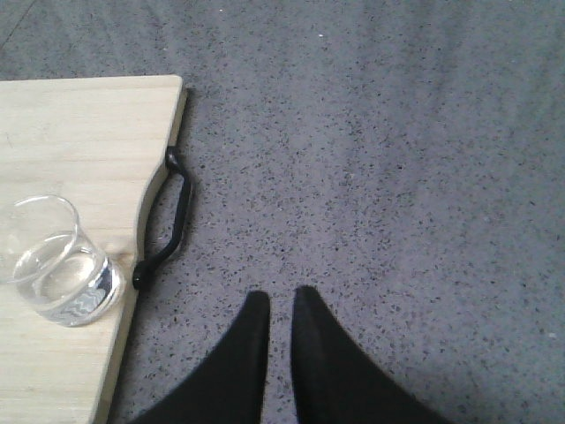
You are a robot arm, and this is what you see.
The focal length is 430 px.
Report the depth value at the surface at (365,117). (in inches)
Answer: Depth: 13.9 in.
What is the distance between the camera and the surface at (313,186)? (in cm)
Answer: 31.2 cm from the camera.
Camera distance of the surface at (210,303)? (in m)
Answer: Around 0.261 m.
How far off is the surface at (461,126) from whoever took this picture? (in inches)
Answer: Roughly 13.4 in from the viewpoint.
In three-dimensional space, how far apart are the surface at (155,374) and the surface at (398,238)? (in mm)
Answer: Straight line: 167 mm.
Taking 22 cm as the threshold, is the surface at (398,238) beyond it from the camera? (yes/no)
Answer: Yes
